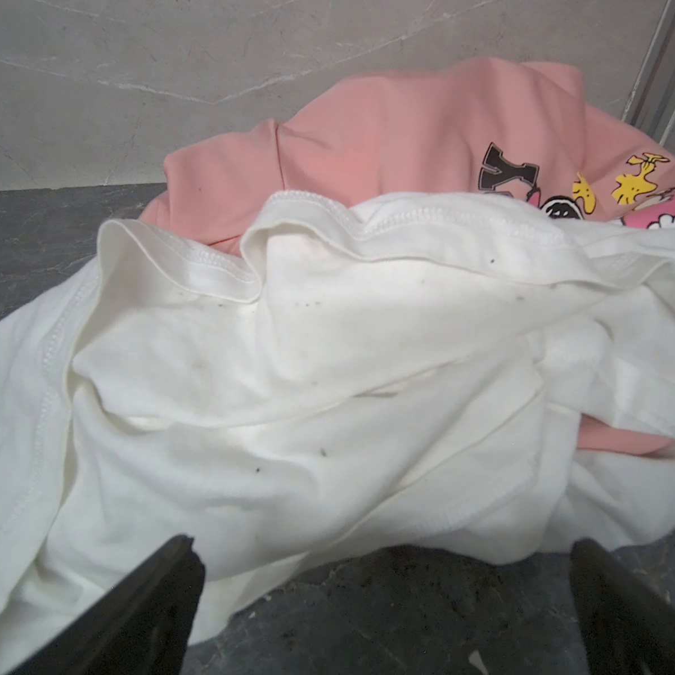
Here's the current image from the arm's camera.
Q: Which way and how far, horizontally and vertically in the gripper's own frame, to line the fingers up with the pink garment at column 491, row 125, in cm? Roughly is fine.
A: 6 cm right and 9 cm up
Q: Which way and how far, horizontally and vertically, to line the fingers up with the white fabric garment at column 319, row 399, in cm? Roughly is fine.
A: 2 cm left and 1 cm up
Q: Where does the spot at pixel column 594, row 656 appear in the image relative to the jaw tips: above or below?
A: below
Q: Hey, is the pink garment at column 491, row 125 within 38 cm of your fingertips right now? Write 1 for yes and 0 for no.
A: 1
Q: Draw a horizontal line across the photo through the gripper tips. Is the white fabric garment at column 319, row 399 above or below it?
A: above
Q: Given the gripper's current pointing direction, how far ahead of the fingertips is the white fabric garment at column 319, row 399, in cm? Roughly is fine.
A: ~4 cm
